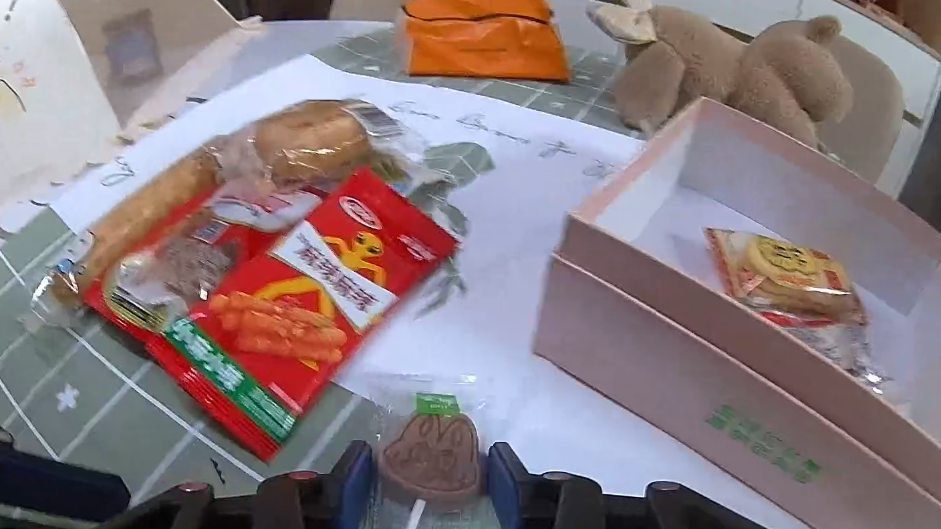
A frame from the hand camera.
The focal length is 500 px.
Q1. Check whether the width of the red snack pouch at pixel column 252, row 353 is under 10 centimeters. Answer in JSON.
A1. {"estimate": true}

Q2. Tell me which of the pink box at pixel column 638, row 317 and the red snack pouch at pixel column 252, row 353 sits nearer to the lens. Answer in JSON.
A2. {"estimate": "pink box"}

